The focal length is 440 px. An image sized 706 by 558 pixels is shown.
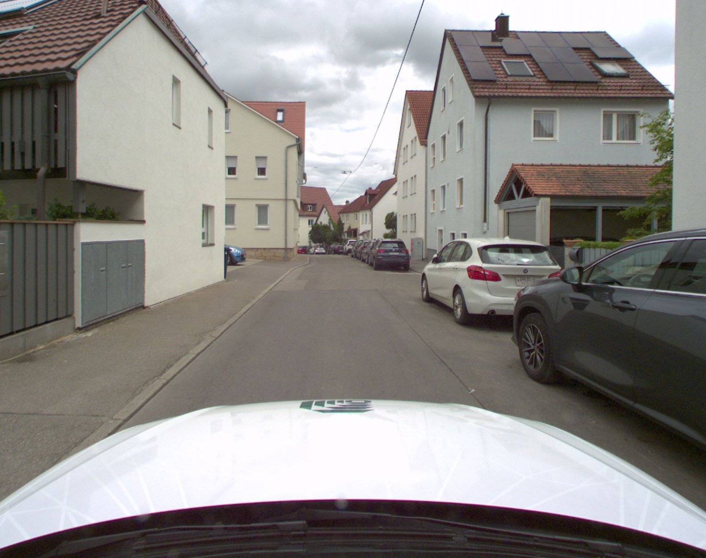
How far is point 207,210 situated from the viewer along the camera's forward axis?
12725mm

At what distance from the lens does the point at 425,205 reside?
94.1ft

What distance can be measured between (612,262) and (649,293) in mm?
752

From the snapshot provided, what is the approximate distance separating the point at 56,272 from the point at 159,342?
170cm

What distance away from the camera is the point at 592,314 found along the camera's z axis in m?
3.89

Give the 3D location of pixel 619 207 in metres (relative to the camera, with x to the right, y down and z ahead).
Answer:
(8.24, -2.25, 13.90)

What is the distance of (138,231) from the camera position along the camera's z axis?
793 centimetres

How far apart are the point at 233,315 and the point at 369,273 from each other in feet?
34.9

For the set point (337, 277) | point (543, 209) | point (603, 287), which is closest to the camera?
point (603, 287)

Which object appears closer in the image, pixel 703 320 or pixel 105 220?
pixel 703 320

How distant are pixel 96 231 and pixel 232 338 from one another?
2692 mm

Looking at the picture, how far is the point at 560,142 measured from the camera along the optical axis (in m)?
18.9

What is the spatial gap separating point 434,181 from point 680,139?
65.3 feet

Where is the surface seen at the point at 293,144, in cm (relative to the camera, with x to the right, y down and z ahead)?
(-367, -809, 2590)

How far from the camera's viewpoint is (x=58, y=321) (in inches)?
234

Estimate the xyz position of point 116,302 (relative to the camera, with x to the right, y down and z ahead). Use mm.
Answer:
(-4028, 383, 7271)

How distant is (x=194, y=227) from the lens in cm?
1103

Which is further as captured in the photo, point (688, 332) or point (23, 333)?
point (23, 333)

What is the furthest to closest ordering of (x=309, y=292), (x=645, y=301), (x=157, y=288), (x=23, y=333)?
(x=309, y=292) → (x=157, y=288) → (x=23, y=333) → (x=645, y=301)

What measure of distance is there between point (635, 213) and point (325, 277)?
389 inches

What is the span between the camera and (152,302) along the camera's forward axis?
869cm

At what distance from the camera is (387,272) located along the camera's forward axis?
64.2 feet
